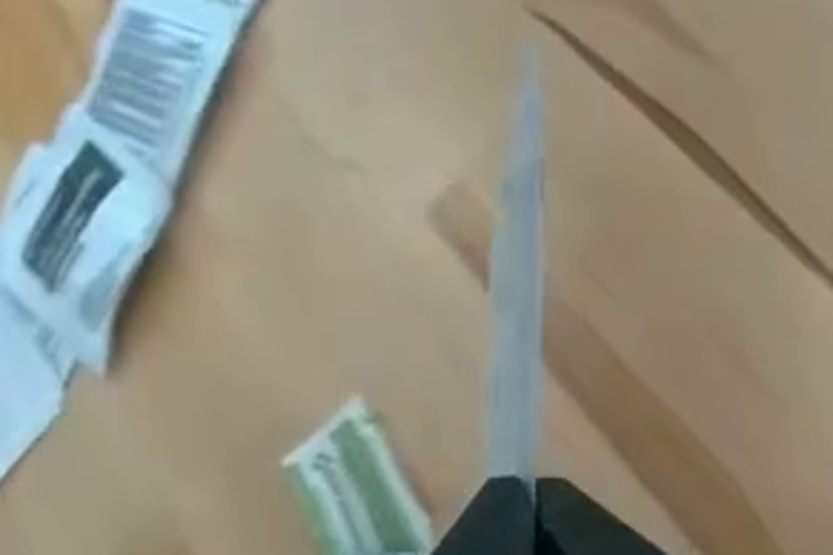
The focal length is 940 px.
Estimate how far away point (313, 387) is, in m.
0.20
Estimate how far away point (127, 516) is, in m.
0.22
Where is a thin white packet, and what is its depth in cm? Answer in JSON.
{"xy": [84, 221], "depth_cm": 23.4}
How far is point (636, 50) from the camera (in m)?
0.17
